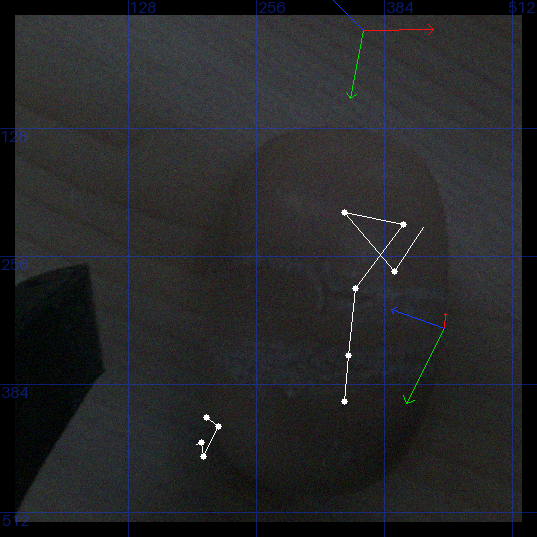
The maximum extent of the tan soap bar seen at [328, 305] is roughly 9 centimeters.
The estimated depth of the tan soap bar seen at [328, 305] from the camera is 10 centimeters.
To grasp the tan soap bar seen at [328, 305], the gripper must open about 5 centimeters.
